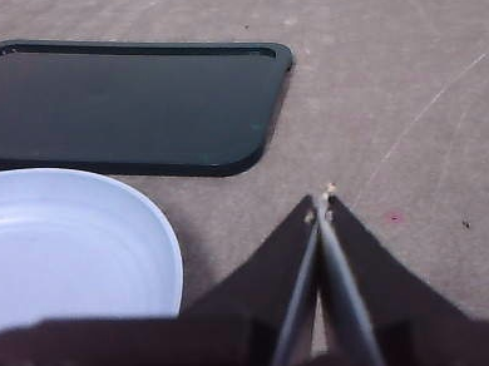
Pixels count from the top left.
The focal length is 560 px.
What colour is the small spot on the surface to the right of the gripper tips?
The small spot is pinkish red.
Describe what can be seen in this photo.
A dark rectangular tray and a round, pale dish sit on a brownish-grey surface on the left side of the view. The dark fingers of a gripper reach in from the bottom with their tips close together. The surface to the right is mostly bare, with a few small marks and scratches.
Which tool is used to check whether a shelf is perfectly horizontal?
A spirit level is used to check that a shelf is horizontal.
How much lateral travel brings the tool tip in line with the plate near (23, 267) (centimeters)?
Left: 15.0 centimeters.
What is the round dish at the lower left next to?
It is next to a rectangular tray.
